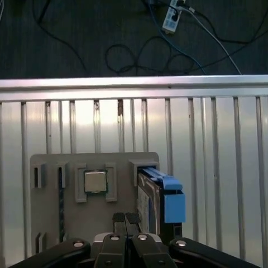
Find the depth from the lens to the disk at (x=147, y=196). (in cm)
Maybe 26 centimeters.
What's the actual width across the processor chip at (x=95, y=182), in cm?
Best guess: 3 centimeters.
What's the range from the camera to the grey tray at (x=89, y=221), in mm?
I'd say 353 millimeters.
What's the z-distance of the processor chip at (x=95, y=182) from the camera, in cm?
Looks like 34 centimeters.
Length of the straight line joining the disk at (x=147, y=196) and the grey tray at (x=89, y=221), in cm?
My estimate is 14 centimeters.
